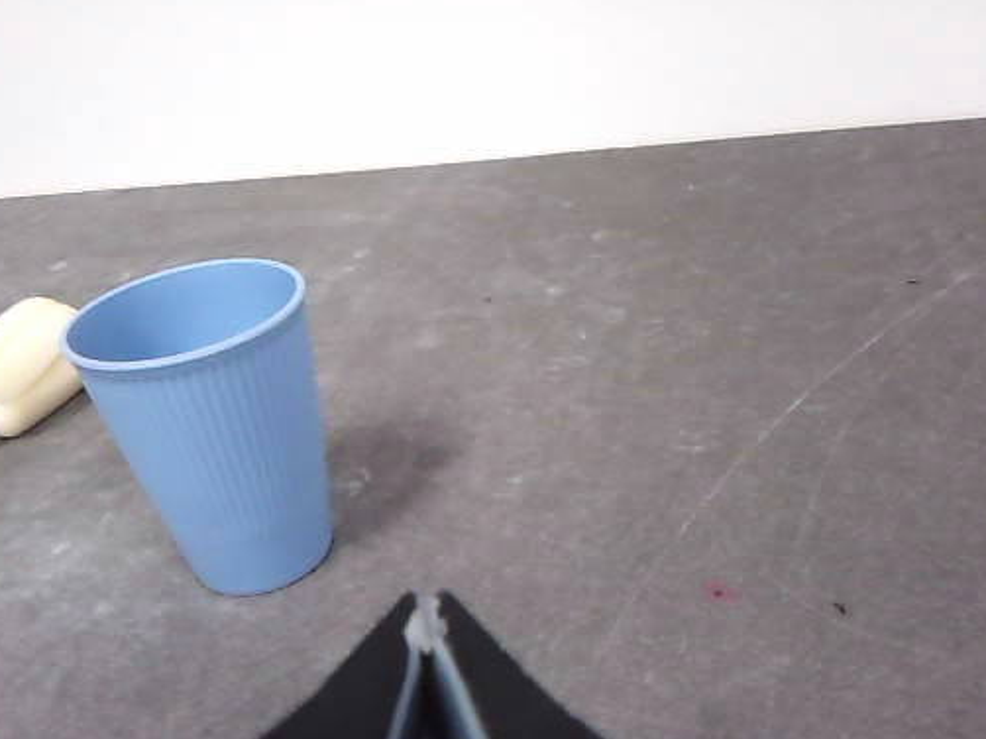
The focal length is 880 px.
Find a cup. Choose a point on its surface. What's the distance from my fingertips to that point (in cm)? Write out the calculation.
Where the fingertips would meet: pixel (427, 614), depth ≈ 13.4 cm
Cup: pixel (191, 356), depth ≈ 25.4 cm
Forward = object depth - fingertip depth = 25.4 - 13.4 = 12.0 cm
Right of the fingertips ≈ -6.8 cm
Down from the fingertips ≈ -5.1 cm
Total distance = √(forward² + right² + down²) = √(12.0² + (-6.8)² + (-5.1)²) = 14.7 cm
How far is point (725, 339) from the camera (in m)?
0.431
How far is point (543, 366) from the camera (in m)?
0.440
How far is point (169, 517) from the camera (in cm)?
30.3
